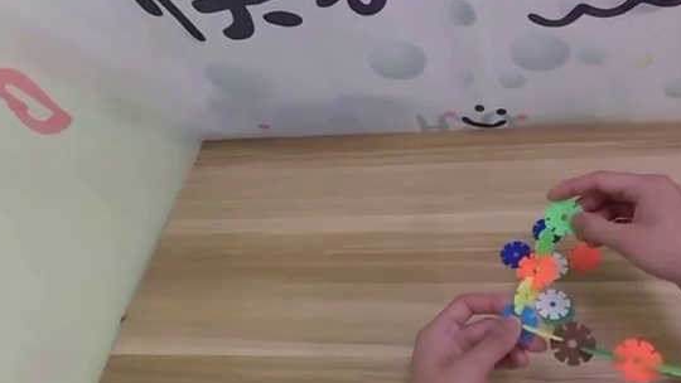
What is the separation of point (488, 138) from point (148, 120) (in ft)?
1.24

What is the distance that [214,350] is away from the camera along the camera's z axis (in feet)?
2.11

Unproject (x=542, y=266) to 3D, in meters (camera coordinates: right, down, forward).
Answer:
(0.156, 0.065, 0.453)

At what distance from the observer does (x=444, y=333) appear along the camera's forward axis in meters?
0.44

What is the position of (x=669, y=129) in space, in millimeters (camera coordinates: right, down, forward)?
(386, -80, 650)

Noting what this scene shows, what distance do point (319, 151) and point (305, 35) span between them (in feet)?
0.68

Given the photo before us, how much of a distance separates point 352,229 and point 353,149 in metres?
0.12

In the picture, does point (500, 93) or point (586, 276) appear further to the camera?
point (500, 93)

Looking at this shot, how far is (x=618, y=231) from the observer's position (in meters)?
0.41

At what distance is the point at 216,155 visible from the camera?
82.1cm

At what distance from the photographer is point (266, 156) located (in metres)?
0.80

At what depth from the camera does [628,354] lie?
39.0 cm

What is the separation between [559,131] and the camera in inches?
27.12

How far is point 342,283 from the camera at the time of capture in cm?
64.3

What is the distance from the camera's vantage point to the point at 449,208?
67.3 cm

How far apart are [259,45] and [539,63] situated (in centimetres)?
28.2

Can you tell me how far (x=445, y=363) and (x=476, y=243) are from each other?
23.0 cm

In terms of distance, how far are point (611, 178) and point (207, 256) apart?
0.46 meters

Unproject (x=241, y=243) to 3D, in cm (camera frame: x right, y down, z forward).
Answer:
(-10.6, 6.3, 72.0)
